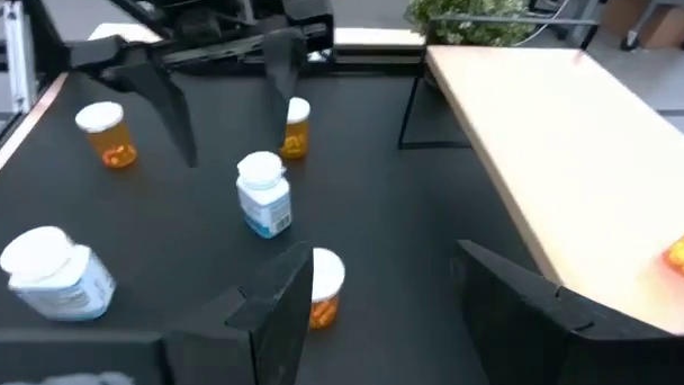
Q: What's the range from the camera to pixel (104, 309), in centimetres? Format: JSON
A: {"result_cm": 32.5}
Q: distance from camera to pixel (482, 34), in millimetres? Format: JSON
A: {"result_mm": 501}
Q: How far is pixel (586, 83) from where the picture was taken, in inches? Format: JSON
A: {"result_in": 14.6}
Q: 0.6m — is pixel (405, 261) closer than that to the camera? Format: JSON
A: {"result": true}
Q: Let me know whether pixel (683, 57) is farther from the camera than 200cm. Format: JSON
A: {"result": true}
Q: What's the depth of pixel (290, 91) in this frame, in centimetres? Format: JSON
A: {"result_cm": 27.3}
